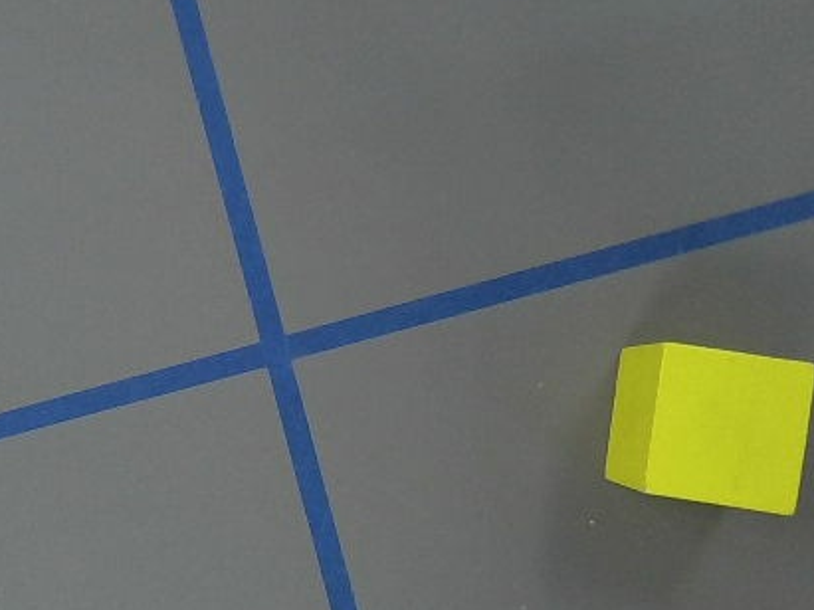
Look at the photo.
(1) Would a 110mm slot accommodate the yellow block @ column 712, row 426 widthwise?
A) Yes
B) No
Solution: A
